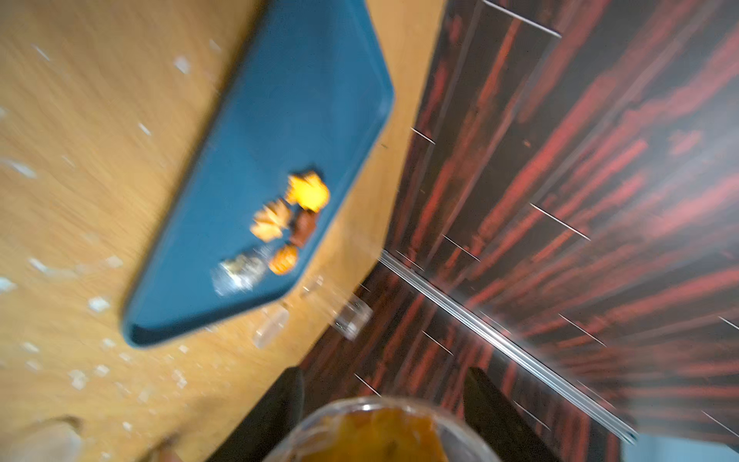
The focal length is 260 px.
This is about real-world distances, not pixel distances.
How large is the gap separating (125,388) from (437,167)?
22.03 inches

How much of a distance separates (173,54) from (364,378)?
80.7 cm

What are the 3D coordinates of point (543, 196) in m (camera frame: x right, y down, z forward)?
(0.299, -0.065, 0.471)

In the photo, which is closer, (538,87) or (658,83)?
(658,83)

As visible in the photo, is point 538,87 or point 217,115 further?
point 538,87

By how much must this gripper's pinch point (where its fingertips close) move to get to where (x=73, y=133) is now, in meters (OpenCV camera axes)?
(-0.137, -0.093, 0.021)

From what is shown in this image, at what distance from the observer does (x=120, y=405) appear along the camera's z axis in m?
0.229

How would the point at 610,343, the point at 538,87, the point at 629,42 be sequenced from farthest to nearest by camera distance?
1. the point at 610,343
2. the point at 538,87
3. the point at 629,42

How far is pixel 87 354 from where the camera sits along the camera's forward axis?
17.8 centimetres

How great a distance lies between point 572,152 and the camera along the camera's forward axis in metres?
0.400

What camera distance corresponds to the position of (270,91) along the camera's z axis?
0.188 meters

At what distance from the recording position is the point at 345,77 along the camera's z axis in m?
0.252

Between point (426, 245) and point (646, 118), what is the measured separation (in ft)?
1.745

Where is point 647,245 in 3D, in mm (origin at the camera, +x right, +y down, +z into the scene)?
(436, 17, 419)

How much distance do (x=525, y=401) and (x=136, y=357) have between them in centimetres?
97.1

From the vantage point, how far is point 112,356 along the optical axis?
195mm

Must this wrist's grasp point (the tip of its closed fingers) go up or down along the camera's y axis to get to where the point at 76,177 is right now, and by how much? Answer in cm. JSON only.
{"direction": "up", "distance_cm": 7.6}

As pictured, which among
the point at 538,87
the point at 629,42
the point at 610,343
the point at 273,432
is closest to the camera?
the point at 273,432

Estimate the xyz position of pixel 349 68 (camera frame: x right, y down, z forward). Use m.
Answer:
(-0.028, -0.149, 0.248)

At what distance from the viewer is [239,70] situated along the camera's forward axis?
161mm

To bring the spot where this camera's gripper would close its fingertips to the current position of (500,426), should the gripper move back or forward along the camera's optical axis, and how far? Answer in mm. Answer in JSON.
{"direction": "back", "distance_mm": 27}

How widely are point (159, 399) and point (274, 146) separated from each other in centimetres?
28.0

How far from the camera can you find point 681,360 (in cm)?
51.4

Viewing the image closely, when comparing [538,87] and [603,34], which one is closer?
[603,34]

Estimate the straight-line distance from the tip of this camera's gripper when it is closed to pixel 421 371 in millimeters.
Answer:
802

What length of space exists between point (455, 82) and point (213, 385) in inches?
22.44

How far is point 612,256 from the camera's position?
1.524 ft
